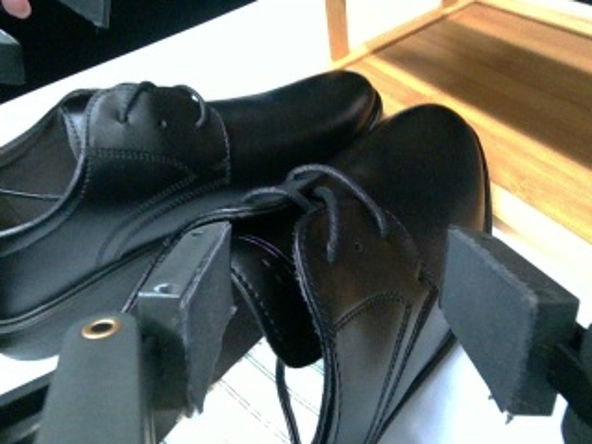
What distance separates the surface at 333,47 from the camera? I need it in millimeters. 363mm
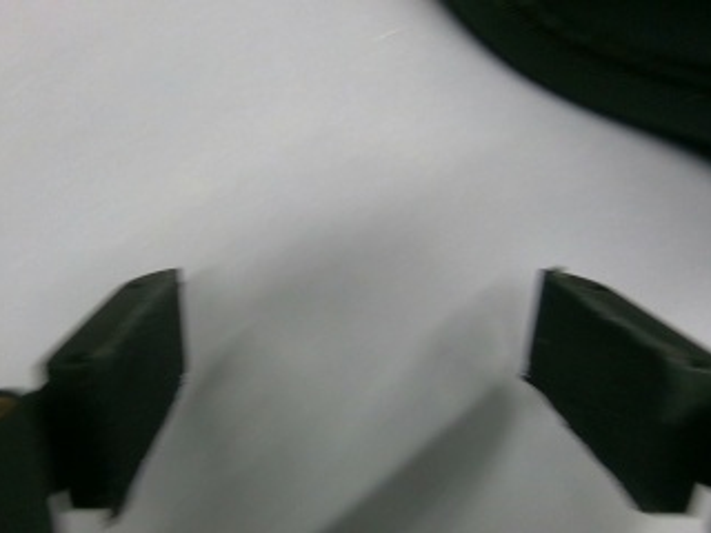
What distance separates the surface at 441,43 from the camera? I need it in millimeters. 166mm
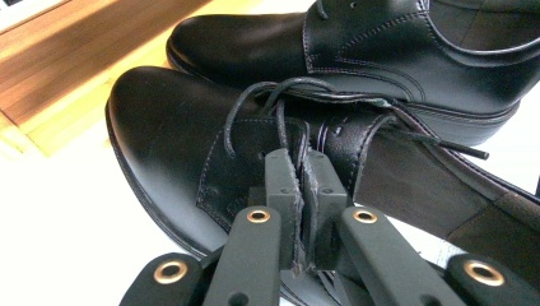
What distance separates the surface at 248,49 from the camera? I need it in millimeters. 203mm
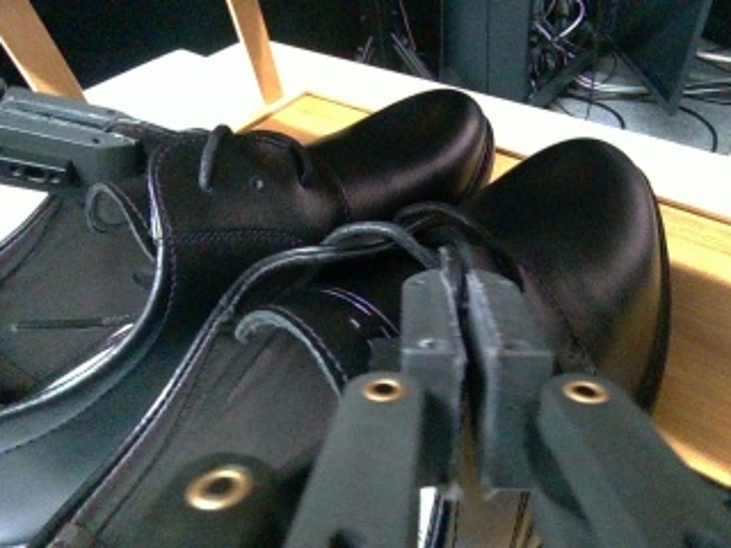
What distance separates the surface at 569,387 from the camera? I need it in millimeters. 70mm
